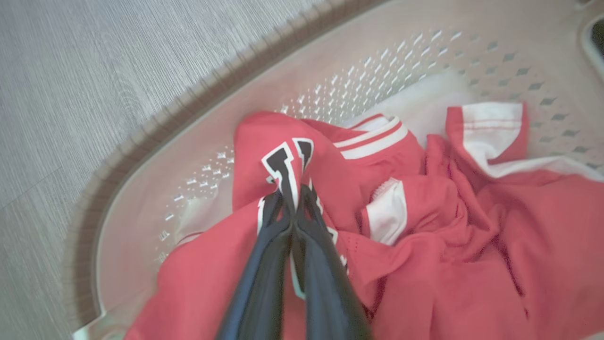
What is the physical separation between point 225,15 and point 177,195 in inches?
9.55

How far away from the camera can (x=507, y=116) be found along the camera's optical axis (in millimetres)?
157

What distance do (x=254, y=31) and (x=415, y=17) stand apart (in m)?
0.200

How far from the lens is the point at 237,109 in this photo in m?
0.112

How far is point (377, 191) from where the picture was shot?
152 mm

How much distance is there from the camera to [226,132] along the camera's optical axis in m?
0.121

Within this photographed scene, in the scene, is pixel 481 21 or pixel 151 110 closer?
pixel 481 21

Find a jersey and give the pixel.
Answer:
(257, 156)

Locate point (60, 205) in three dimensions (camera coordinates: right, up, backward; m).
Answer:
(-0.279, -0.050, -0.257)

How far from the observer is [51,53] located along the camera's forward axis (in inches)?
10.88

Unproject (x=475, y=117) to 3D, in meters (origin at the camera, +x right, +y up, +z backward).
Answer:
(0.125, 0.032, -0.160)

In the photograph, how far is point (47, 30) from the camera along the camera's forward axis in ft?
0.918

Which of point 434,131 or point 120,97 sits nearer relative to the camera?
point 434,131

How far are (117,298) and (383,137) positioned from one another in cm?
18.3

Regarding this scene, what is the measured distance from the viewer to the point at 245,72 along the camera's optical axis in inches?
3.89

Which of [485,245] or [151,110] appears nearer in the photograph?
[485,245]

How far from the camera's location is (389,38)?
0.428ft

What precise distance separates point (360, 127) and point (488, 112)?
0.089m
